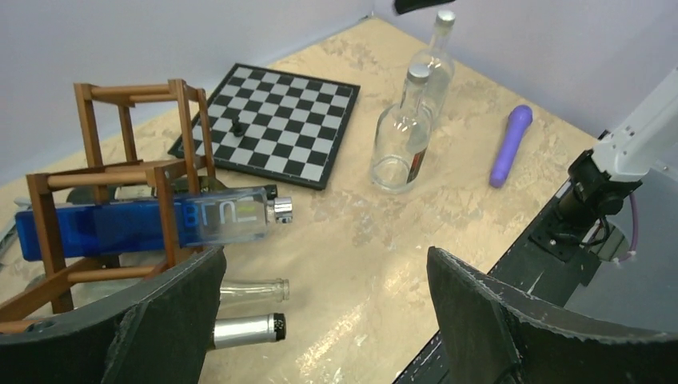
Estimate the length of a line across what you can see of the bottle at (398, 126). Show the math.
True span ≈ 8.5 cm
Edges: (378, 123), (430, 132)
Apparent span = √((430 − 378)² + (132 − 123)²) = 53 px
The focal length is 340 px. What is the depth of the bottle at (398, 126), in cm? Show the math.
Depth = focal length × true span / apparent span = 340 × 8.5 / 53 = 54.5 cm
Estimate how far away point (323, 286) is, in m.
0.54
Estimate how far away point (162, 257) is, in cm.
42.3
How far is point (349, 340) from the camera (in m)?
0.49
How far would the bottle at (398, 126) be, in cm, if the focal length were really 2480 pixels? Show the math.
Depth = focal length × true span / apparent span = 2480 × 8.5 / 53 = 397.7 cm
